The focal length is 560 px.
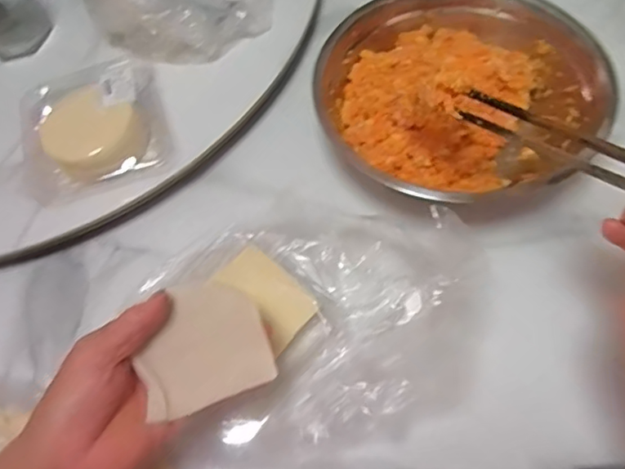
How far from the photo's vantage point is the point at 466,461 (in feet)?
1.27

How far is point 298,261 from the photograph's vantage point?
1.529ft

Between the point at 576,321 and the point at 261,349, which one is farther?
the point at 576,321

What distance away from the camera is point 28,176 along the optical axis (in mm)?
488

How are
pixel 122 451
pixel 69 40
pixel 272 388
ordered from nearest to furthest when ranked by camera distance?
pixel 122 451
pixel 272 388
pixel 69 40

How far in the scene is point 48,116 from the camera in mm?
488

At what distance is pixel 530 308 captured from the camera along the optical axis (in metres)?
0.45

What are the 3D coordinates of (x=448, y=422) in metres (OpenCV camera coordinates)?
(0.095, 0.132, 0.404)

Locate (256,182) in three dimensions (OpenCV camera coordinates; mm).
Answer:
(-52, -48, 504)

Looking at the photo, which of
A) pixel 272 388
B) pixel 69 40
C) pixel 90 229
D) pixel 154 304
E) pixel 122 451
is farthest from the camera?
pixel 69 40

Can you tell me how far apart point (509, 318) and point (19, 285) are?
41.4 cm

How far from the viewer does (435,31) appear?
534 mm

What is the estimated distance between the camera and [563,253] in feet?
1.55

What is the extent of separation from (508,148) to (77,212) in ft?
1.27

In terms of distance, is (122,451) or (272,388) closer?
(122,451)

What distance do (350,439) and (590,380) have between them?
6.88 inches

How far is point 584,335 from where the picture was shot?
1.426 feet

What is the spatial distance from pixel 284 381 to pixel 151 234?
0.18m

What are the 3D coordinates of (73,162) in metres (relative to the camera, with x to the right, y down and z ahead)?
(-0.206, -0.062, 0.462)

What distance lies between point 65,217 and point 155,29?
195mm

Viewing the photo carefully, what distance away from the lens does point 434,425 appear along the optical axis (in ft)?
1.32

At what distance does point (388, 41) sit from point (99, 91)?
0.898 feet
